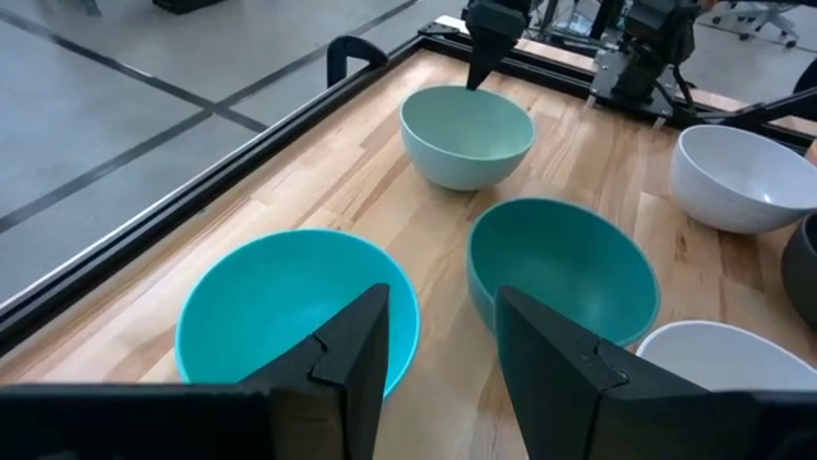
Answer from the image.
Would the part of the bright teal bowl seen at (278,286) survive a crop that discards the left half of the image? no
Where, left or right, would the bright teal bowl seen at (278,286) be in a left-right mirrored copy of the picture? right
